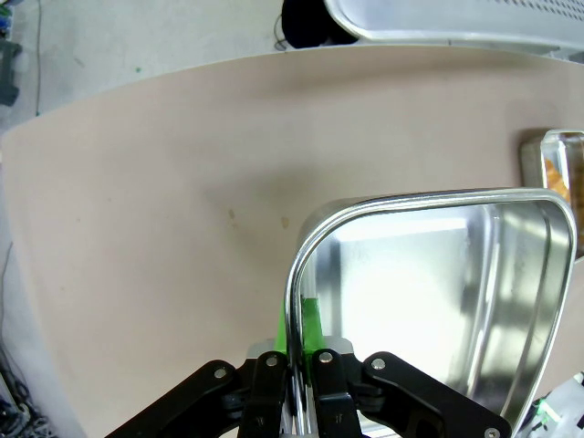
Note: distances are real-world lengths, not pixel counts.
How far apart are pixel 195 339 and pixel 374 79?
0.371m

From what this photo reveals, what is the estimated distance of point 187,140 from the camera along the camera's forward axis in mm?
341

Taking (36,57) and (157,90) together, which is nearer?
(157,90)

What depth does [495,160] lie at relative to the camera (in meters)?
0.372

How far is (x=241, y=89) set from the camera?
339mm

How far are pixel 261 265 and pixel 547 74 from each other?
0.512 metres

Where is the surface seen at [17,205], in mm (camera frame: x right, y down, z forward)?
(-365, -24, 331)

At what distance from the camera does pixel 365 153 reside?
1.176ft

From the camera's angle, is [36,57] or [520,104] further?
[36,57]

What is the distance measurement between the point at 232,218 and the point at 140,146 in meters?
0.134

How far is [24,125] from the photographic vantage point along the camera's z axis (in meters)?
0.319

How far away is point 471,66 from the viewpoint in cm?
35.4

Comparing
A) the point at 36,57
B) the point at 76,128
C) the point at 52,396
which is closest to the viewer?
the point at 76,128

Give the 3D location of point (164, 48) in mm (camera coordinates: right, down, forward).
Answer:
(-526, -720, 1161)

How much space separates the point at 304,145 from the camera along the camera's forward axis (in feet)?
1.155

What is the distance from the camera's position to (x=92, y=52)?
1134mm

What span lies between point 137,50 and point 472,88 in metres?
1.310

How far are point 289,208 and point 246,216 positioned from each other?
4.7 centimetres

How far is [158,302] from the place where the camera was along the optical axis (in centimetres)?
36.1

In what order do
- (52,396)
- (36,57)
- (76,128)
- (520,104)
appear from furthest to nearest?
(52,396) > (36,57) > (520,104) > (76,128)

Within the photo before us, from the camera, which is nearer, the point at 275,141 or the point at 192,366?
the point at 275,141

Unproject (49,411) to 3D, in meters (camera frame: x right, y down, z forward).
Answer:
(-1.356, 1.049, 1.266)

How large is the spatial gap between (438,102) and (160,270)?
385 mm
